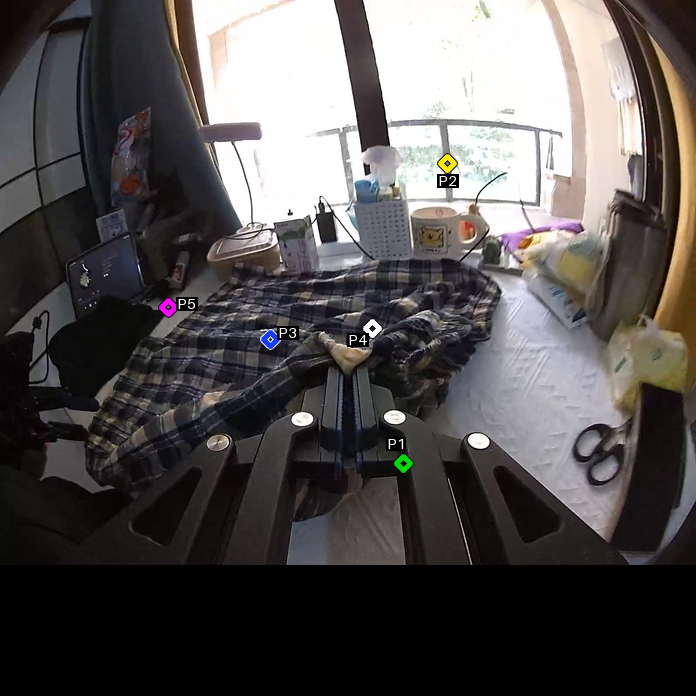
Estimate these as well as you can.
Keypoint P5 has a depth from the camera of 46.9 cm.
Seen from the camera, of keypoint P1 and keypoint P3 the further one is keypoint P3.
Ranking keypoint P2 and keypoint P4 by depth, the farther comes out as keypoint P2.
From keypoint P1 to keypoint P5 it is 55.7 cm.
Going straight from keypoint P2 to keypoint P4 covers 191.7 cm.
